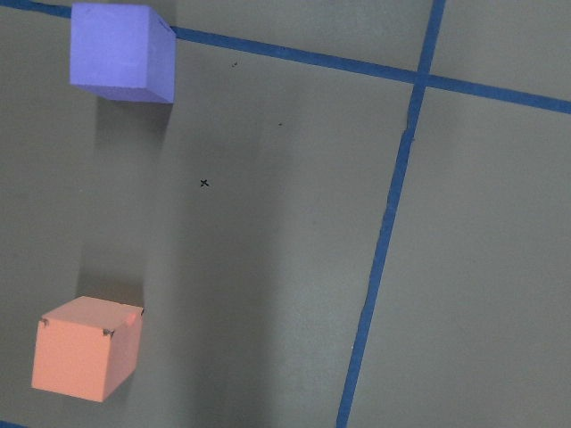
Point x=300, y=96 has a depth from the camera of 35.9 cm.
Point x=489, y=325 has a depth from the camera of 36.4 cm.
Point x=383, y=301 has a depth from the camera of 36.9 cm.
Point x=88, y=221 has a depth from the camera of 37.9 cm.
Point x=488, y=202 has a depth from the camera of 35.6 cm.
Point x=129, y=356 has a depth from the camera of 36.8 cm.
